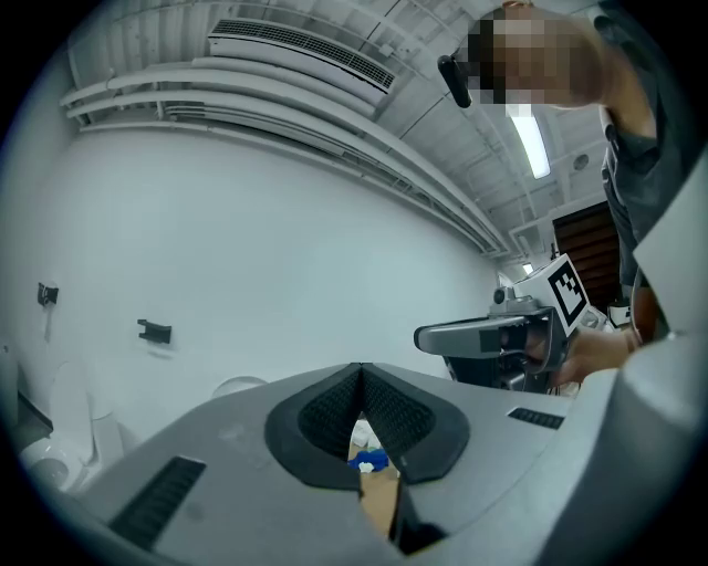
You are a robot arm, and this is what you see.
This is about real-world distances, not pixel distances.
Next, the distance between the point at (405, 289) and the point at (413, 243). 0.50 m.
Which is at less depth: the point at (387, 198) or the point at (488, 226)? The point at (387, 198).
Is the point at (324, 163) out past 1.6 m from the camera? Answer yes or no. No.
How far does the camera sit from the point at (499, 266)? 3.11 m.
